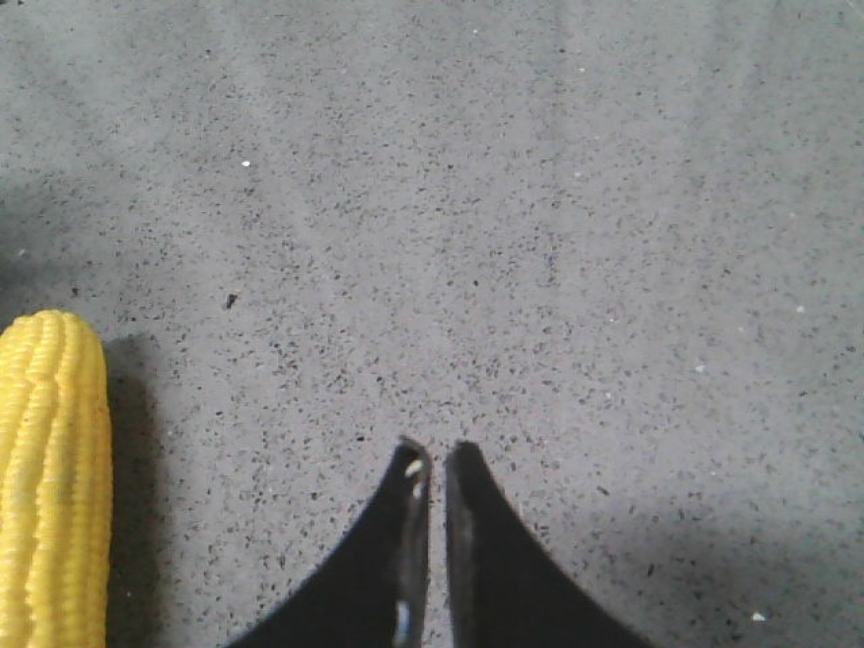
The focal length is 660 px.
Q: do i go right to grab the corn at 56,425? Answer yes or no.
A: No
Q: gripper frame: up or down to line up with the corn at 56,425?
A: Down
